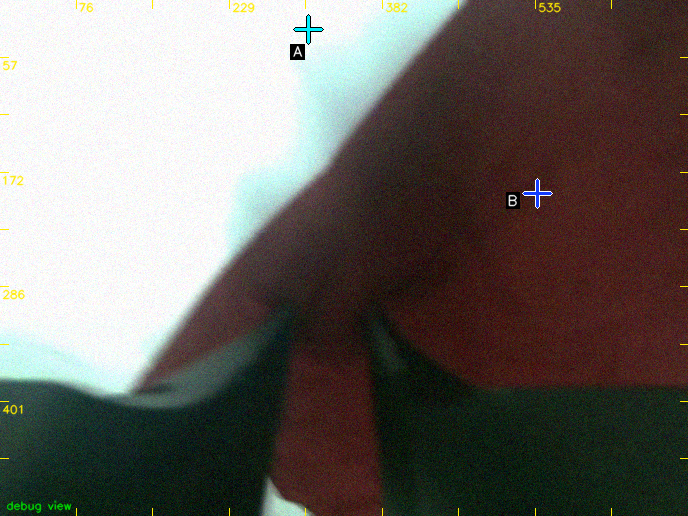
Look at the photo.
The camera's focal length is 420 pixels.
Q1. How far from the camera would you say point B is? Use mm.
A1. 124 millimeters

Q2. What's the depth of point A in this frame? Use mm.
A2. 110 millimeters

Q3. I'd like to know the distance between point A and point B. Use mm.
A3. 79 millimeters

